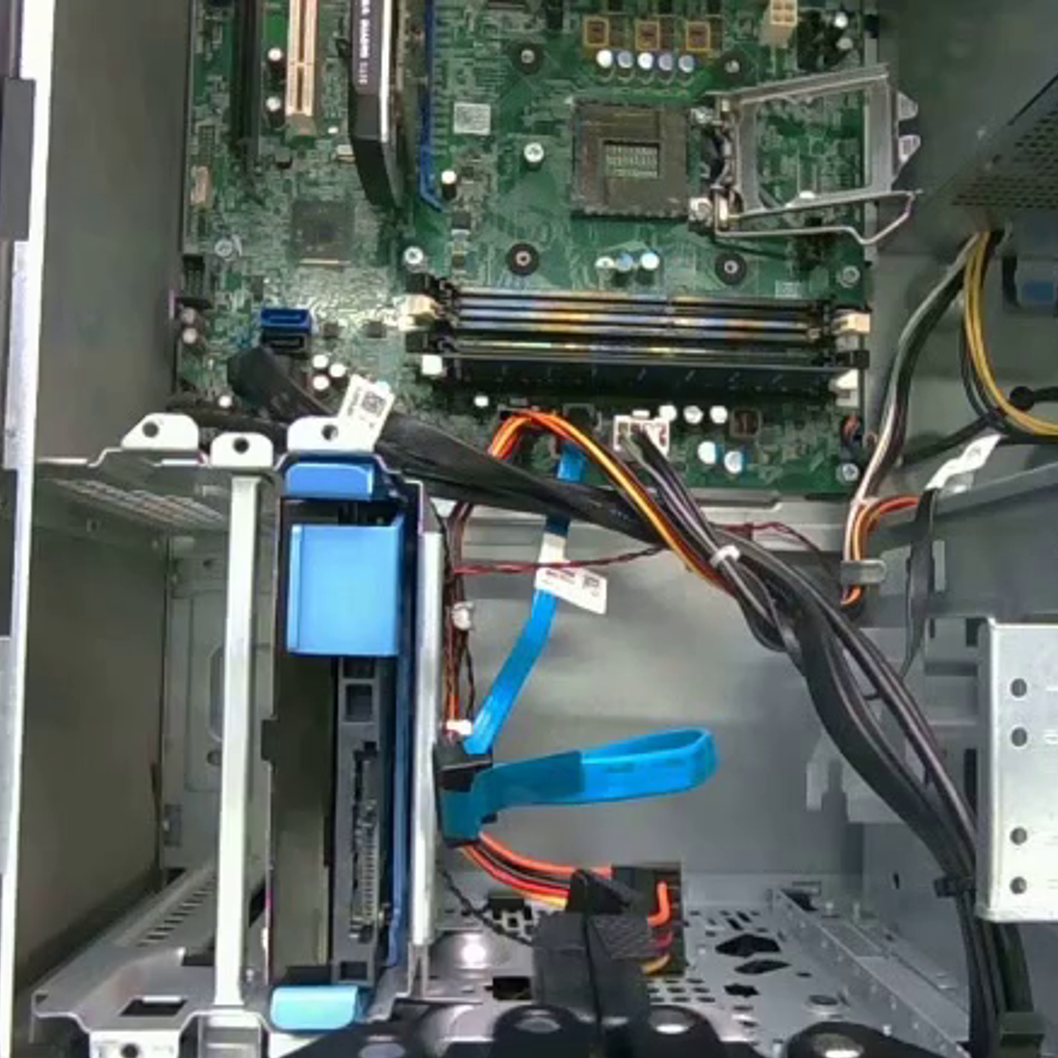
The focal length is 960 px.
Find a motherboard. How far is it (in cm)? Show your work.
Location: (593, 211)
Edge pixels: (186, 206), (868, 250)
Size in pixels = sqrt((868 - 186)**2 + (250 - 206)**2) = 683 px
True size ~ 24.4 cm
Depth = focal length * true size / size in pixels = 960 * 24.4 / 683 = 34.3 cm
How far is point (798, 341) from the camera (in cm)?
33.6
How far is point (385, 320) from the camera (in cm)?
33.7
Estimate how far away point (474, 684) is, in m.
0.318
